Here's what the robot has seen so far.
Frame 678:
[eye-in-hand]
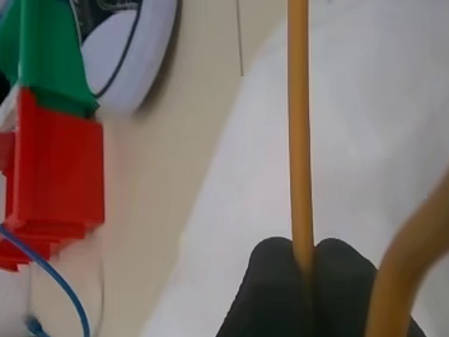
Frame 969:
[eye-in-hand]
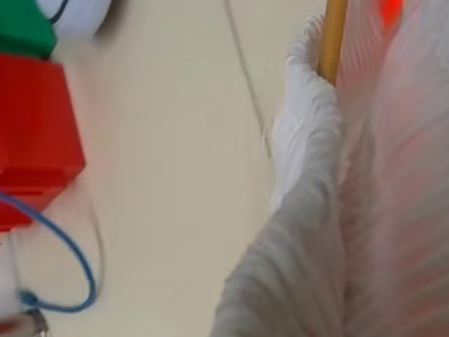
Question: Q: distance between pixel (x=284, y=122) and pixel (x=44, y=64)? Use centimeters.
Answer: That's roughly 32.0 centimetres.

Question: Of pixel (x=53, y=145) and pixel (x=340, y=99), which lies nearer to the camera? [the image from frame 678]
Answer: Should be pixel (x=340, y=99).

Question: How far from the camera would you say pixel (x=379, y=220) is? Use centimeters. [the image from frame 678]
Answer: It's roughly 19.3 centimetres from the lens.

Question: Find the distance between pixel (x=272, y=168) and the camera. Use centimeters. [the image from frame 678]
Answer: Its depth is about 24.5 centimetres.

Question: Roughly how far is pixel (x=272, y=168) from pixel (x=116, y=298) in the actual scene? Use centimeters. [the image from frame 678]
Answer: 21.2 centimetres

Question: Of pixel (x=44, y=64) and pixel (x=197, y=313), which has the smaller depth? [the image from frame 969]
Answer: Pixel (x=197, y=313), it seems.

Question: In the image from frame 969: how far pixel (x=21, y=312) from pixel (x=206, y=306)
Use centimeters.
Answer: It's about 30.3 centimetres.

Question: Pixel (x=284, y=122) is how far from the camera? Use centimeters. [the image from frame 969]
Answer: 17.7 centimetres from the camera.

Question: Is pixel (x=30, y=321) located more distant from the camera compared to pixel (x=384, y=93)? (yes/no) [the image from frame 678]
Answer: Yes

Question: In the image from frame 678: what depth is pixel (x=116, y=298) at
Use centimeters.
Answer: I'd say 39.5 centimetres.

